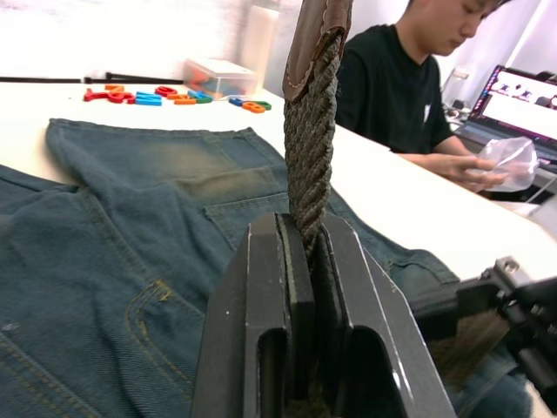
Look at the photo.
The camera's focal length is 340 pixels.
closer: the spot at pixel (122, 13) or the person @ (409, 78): The spot at pixel (122, 13).
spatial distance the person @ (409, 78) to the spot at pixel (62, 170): 0.843 meters.
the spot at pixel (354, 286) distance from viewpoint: 0.062 meters.
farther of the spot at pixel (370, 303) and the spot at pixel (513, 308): The spot at pixel (513, 308).
